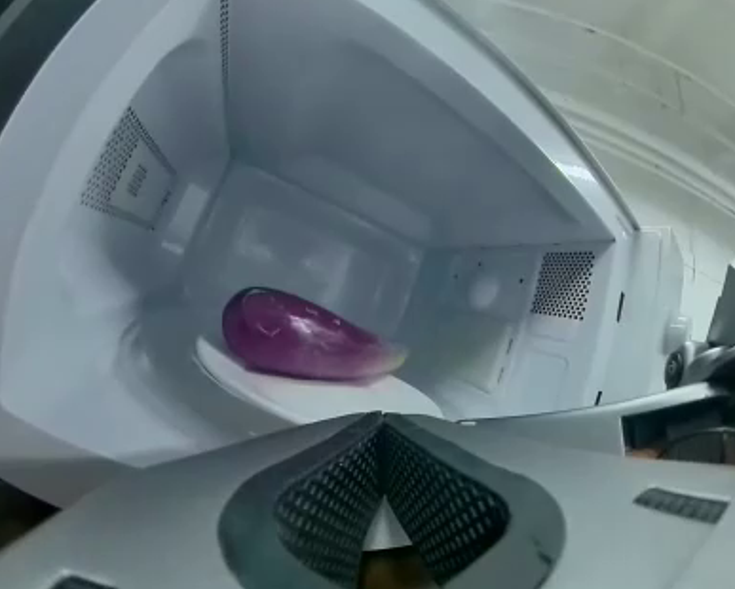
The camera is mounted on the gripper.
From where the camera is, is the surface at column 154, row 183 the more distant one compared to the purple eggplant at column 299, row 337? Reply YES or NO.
YES

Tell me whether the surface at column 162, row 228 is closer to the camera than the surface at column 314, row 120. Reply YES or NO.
NO

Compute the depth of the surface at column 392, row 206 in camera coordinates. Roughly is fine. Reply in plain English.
About 30cm.

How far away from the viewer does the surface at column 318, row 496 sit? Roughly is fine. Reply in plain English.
7cm from the camera.

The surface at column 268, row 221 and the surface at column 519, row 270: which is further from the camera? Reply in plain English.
The surface at column 268, row 221 is the more distant one.

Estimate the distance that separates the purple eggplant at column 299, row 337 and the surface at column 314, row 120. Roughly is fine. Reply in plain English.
Looks like 14cm.

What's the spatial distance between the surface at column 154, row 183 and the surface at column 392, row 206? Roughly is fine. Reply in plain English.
roughly 22cm

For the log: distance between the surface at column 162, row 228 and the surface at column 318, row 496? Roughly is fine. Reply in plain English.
roughly 26cm

